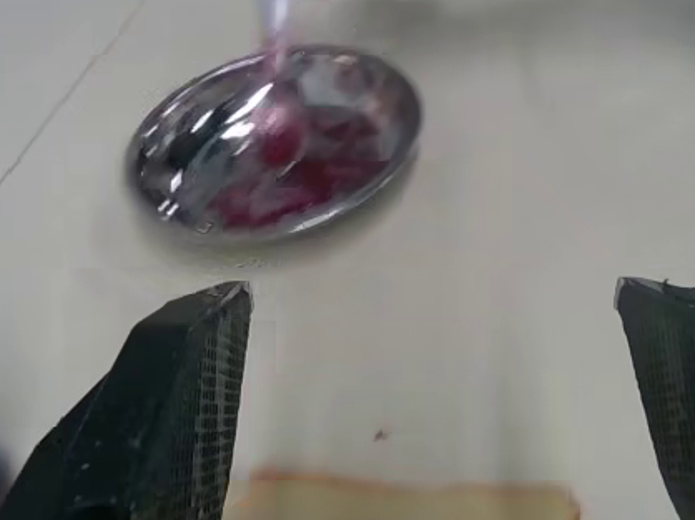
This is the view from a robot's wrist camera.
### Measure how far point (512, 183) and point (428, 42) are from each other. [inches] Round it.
5 in

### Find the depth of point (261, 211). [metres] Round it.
0.30 m

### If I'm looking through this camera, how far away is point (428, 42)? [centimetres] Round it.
37 cm

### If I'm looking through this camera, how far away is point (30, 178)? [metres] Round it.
0.35 m

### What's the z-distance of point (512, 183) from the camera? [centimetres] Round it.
28 cm

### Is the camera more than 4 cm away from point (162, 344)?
yes

